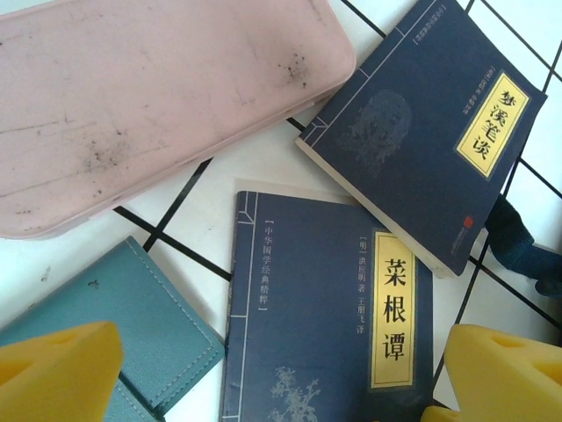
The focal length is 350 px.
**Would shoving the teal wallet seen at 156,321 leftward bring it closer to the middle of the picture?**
No

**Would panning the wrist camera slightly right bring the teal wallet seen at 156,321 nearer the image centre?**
No

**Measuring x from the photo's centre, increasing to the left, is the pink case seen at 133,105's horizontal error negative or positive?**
Positive

